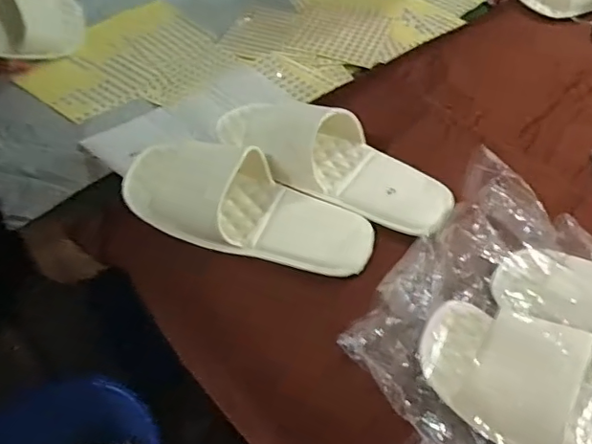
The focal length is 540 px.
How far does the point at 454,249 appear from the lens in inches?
19.18

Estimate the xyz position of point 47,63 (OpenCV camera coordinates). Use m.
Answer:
(-0.357, -0.228, 0.797)

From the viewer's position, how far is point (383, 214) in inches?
21.11

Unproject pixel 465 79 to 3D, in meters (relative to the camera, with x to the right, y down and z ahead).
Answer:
(0.216, -0.181, 0.684)

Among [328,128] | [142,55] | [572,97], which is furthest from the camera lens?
[142,55]

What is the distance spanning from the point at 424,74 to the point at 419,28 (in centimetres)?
29.2

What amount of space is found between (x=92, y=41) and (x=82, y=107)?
0.157 metres

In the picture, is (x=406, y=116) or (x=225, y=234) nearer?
(x=225, y=234)

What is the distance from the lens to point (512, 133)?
2.028ft

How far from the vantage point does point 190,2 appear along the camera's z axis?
116.6 centimetres

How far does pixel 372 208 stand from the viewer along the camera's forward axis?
0.538m

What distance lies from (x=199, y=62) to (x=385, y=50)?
310 millimetres

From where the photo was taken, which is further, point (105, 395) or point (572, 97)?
point (105, 395)

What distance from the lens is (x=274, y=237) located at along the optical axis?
19.92 inches

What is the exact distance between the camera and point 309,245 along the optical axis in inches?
19.74

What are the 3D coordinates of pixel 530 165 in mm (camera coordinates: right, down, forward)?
(256, -62, 585)

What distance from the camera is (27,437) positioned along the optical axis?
3.028 feet

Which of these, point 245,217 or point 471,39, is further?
point 471,39

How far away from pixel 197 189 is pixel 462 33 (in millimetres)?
489

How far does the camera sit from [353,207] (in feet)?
1.763

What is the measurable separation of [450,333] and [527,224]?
142 mm

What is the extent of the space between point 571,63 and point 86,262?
0.656 meters

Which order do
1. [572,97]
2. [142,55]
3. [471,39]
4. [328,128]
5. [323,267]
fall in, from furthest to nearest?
[142,55], [471,39], [572,97], [328,128], [323,267]
